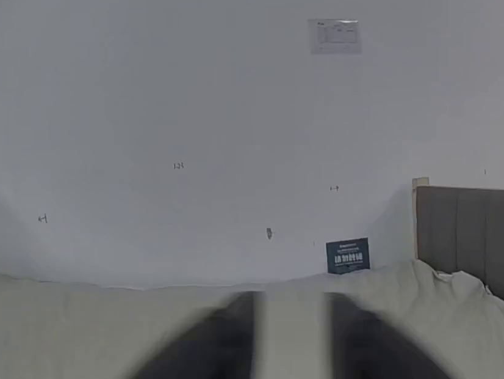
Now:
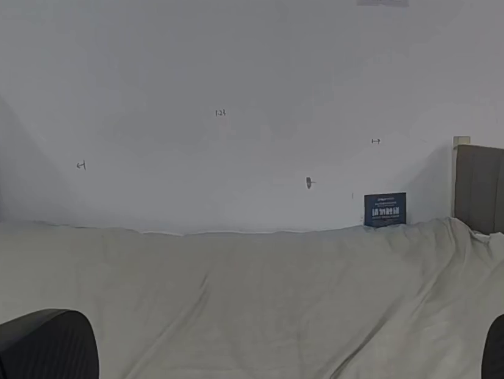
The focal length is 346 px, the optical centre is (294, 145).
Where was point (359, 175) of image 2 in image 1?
[320, 222]
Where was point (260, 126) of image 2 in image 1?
[219, 178]
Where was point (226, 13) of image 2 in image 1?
[182, 66]
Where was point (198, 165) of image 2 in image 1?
[158, 218]
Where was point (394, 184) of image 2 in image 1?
[356, 230]
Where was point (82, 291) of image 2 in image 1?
[44, 343]
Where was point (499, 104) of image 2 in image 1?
[457, 143]
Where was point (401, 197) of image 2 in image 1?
[363, 242]
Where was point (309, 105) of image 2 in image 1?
[266, 155]
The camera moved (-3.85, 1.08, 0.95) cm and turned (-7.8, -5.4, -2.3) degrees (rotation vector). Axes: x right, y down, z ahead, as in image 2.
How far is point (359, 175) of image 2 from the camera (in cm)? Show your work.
In image 1: (320, 222)
Lens distortion: small
With the camera's turn undone = (320, 222) rotated by (7.8, 5.4, 2.3) degrees = (350, 176)
Shift in x = 350 - 359 = -9 px, too small to triangulate
Estimated depth ~ 135.6 cm
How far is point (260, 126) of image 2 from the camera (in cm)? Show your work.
In image 1: (219, 178)
Lens distortion: small
With the camera's turn undone = (219, 178) rotated by (7.8, 5.4, 2.3) degrees = (252, 128)
Shift in x = 252 - 260 = -8 px, too small to triangulate
Estimated depth ~ 133.3 cm
